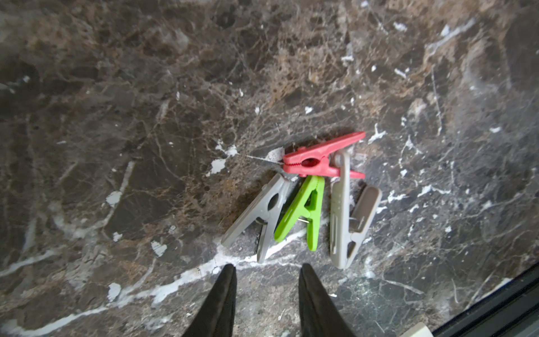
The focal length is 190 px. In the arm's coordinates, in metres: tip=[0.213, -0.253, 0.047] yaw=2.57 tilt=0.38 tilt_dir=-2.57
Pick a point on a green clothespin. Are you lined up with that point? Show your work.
Green clothespin: pixel (306, 212)
Where the gripper would land: (259, 244)
Error right in the image ~ 0.031 m
Error up in the image ~ 0.020 m
Image right, in the arm's axes = (cos(yaw), sin(yaw)) = (cos(2.57), sin(2.57)) = (-0.841, 0.541)
Image up, in the arm's axes = (-sin(yaw), cos(yaw)) = (-0.541, -0.841)
Move = error right * image right + error up * image up = 0.031 * (-0.841, 0.541) + 0.020 * (-0.541, -0.841) = (-0.037, 0.000) m
New position = tip + move = (0.213, -0.253) + (-0.037, 0.000) = (0.176, -0.253) m
Length of the move = sqrt((-0.037)**2 + 0.000**2) = 0.037 m
Lined up (within 0.02 m)? 0.037 >= 0.02, so no
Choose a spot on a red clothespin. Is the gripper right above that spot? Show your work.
Red clothespin: pixel (320, 159)
Where the gripper would land: (259, 244)
Error right in the image ~ 0.038 m
Error up in the image ~ 0.053 m
Image right, in the arm's axes = (cos(yaw), sin(yaw)) = (cos(2.57), sin(2.57)) = (-0.841, 0.541)
Image up, in the arm's axes = (-sin(yaw), cos(yaw)) = (-0.541, -0.841)
Move = error right * image right + error up * image up = 0.038 * (-0.841, 0.541) + 0.053 * (-0.541, -0.841) = (-0.061, -0.024) m
New position = tip + move = (0.213, -0.253) + (-0.061, -0.024) = (0.152, -0.277) m
Length of the move = sqrt((-0.061)**2 + (-0.024)**2) = 0.066 m
Lined up (within 0.02 m)? 0.066 >= 0.02, so no
